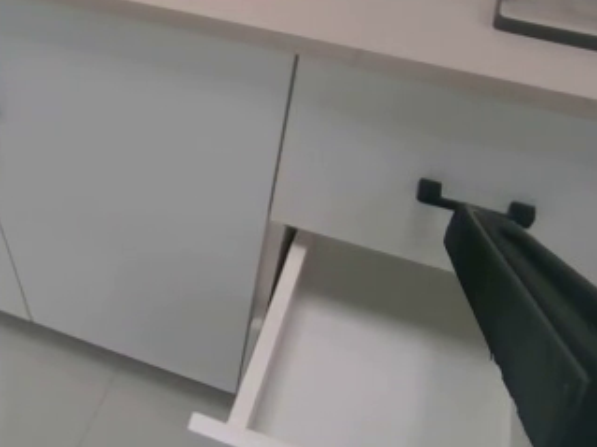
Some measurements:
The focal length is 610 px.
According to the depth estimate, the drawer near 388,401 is 73.4 centimeters from the camera.
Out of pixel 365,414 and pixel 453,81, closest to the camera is pixel 453,81.
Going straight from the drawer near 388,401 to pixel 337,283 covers 16.4 centimeters.
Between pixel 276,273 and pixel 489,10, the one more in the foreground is pixel 489,10.
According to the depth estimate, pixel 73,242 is 77.8 centimeters from the camera.
